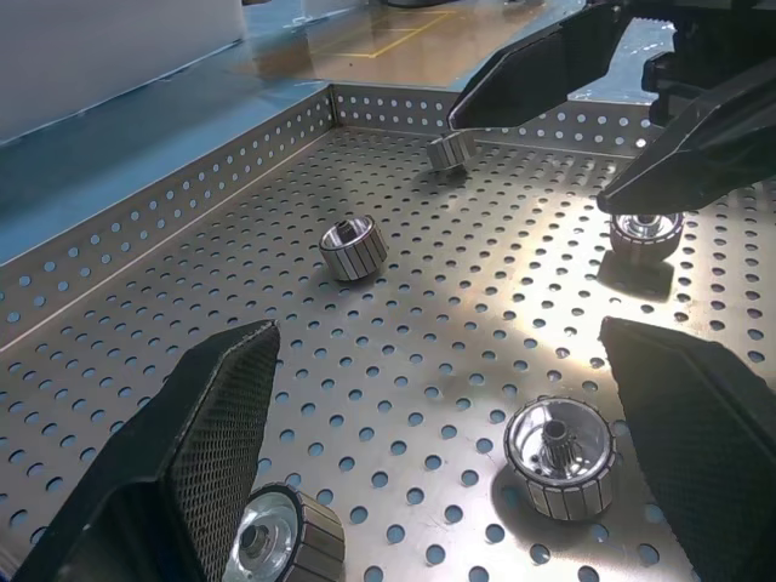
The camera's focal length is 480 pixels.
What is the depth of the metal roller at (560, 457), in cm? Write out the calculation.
True span ≈ 4.0 cm
Edge pixels: (560, 398), (560, 519)
Apparent span = 519 - 398 = 121 px
Distance from the camera = focal length × true span / apparent span = 480 × 4.0 / 121 = 15.9 cm
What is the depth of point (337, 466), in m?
0.192
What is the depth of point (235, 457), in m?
0.079
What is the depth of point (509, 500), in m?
0.172
